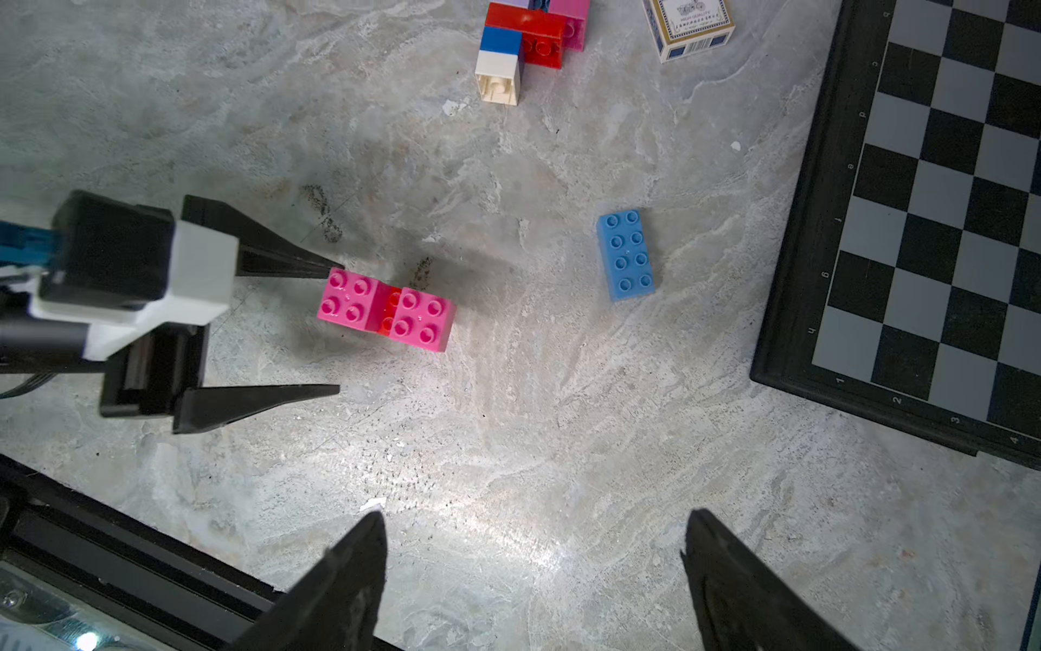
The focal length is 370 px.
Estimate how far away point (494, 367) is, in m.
0.293
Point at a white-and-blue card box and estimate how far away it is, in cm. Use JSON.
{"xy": [690, 25], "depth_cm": 30.4}
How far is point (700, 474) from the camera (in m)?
0.283
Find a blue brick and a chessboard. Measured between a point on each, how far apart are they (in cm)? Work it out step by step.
Blue brick: pixel (624, 256), depth ≈ 28.1 cm
Chessboard: pixel (929, 225), depth ≈ 26.6 cm
Difference across the image ≈ 21.9 cm
Depth difference = 28.1 - 26.6 = 1.5 cm
Distance = √(difference across the image² + depth difference²) = √(21.9² + 1.5²) = 22.0 cm
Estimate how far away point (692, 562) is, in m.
0.095
